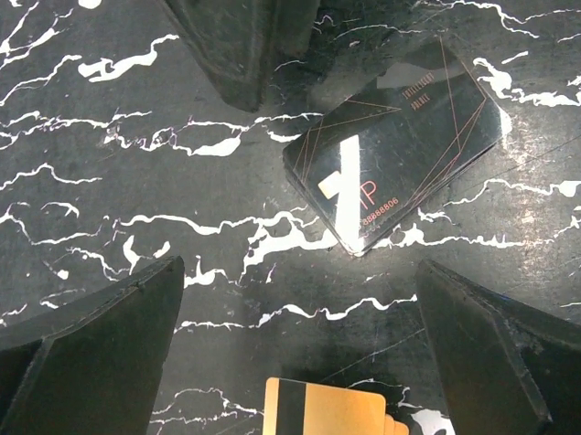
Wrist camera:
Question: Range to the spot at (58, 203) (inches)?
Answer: 9.4

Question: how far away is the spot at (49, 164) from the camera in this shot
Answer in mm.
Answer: 243

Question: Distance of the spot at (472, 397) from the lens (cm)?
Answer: 9.9

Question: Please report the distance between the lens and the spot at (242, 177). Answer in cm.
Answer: 20.9

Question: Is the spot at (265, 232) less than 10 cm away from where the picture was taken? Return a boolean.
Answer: False

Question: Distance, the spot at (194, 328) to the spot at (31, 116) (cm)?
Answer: 16.7

